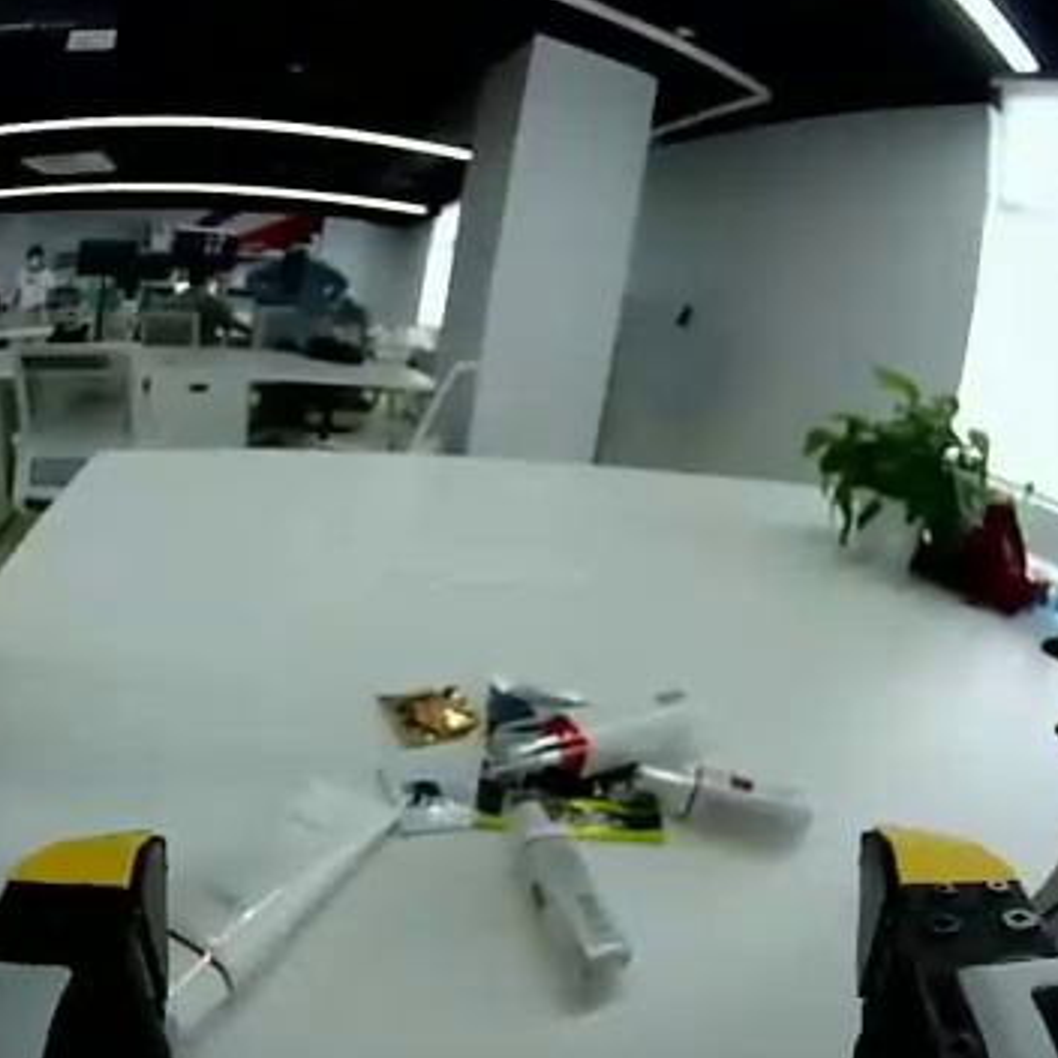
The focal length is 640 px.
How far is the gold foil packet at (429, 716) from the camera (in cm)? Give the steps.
Real size ≈ 6.2 cm
Endpoints: (392, 722), (475, 710)
Apparent size = √((475 − 392)² + (722 − 710)²) = 84 px
Distance = focal length × real size / apparent size = 640 × 6.2 / 84 = 47.2 cm
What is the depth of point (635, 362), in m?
3.916
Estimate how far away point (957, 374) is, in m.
2.101
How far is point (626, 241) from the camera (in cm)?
294.7
